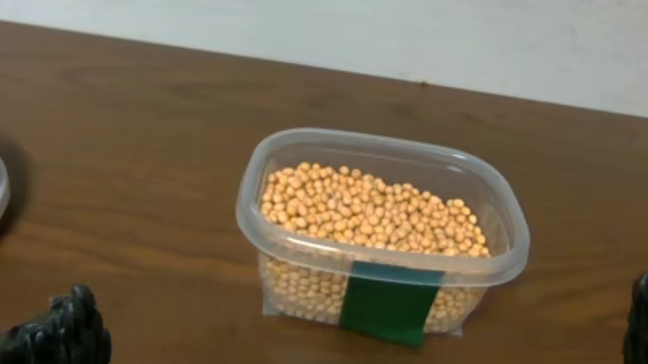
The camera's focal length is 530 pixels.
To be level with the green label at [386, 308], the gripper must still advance 14.6 centimeters.
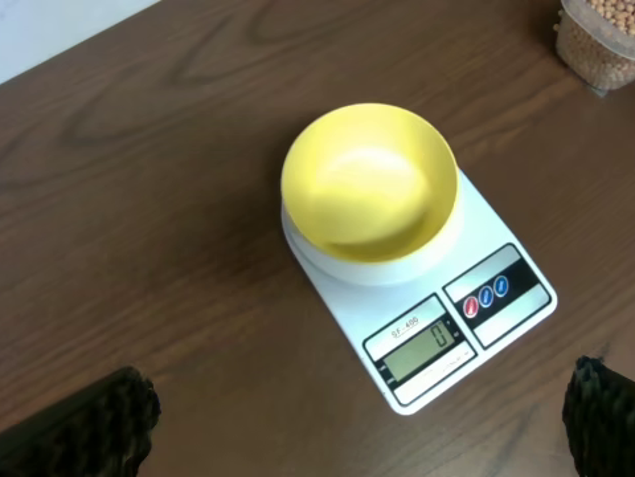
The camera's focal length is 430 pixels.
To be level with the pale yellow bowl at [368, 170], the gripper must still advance 25.5 centimeters.
